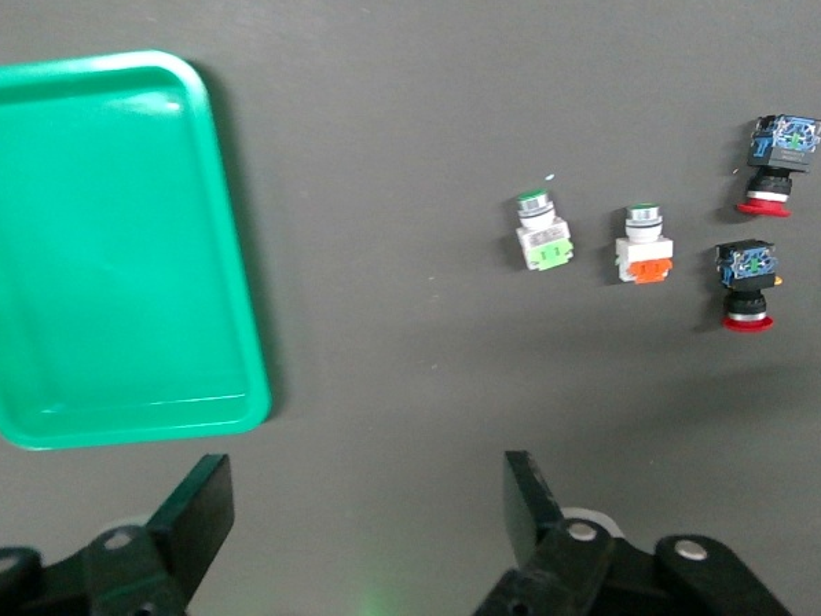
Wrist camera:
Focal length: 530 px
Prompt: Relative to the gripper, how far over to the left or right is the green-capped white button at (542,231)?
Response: Right: 12.3 cm.

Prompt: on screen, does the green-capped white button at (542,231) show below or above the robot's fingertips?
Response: Above.

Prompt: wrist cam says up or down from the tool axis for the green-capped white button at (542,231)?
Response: Up.

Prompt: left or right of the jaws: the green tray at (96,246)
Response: Left.

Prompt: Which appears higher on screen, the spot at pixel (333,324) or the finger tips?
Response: The spot at pixel (333,324).

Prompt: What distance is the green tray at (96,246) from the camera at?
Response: Around 47.0 cm.

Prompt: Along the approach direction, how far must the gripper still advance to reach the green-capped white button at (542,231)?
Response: Around 27.8 cm.

